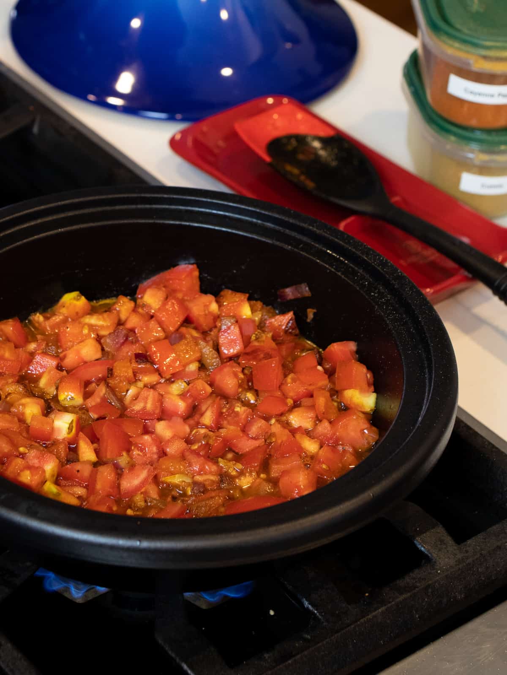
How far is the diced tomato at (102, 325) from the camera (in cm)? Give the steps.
Edge pixels: (80, 320), (118, 314)
True size ≈ 2.1 cm
Apparent size = √((118 − 80)² + (320 − 314)²) = 38 px
Focal length ≈ 1000 px
Distance from the camera = focal length × true size / apparent size = 1000 × 2.1 / 38 = 55.3 cm
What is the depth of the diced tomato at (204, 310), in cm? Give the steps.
Edge pixels: (202, 293), (202, 331)
True size ≈ 2.1 cm
Apparent size = 331 − 293 = 38 px
Distance from the camera = focal length × true size / apparent size = 1000 × 2.1 / 38 = 55.3 cm
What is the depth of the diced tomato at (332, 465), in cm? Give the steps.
Edge pixels: (317, 474), (351, 450)
True size ≈ 2.1 cm
Apparent size = √((351 − 317)² + (474 − 450)²) = 42 px
Distance from the camera = focal length × true size / apparent size = 1000 × 2.1 / 42 = 50.0 cm
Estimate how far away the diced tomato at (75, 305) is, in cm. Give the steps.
Edge pixels: (55, 307), (91, 307)
True size ≈ 2.0 cm
Apparent size = 91 − 55 = 36 px
Distance from the camera = focal length × true size / apparent size = 1000 × 2.0 / 36 = 55.6 cm
